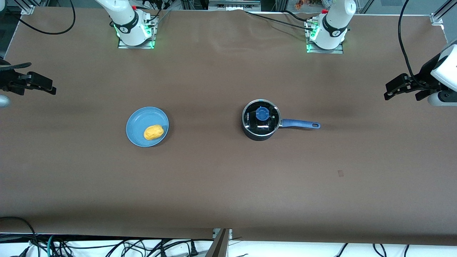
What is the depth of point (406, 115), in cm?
113.4
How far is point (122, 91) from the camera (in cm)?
117.3
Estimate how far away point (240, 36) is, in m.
1.263
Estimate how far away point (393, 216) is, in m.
0.983
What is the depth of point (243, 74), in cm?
120.6
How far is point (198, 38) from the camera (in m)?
1.263
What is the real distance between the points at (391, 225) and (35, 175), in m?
1.560
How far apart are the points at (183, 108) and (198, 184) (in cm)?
37.5
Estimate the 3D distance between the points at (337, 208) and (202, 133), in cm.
67.8
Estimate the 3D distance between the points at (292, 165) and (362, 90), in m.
0.536
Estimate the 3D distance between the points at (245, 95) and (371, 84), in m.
0.649
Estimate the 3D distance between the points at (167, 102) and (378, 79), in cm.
108.0
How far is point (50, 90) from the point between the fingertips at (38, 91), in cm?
5.4
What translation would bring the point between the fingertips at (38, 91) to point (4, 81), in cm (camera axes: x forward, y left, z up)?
-13.2, -2.8, 0.3
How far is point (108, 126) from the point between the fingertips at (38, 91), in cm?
45.0
